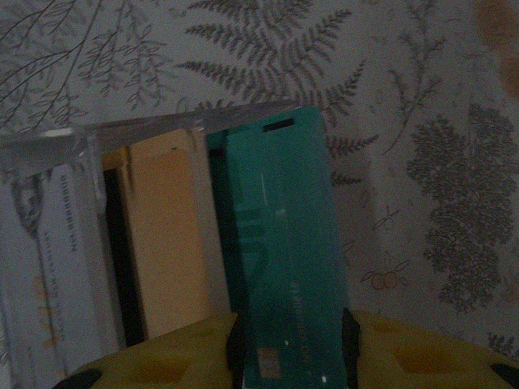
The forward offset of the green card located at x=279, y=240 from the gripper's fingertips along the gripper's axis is 3 centimeters.
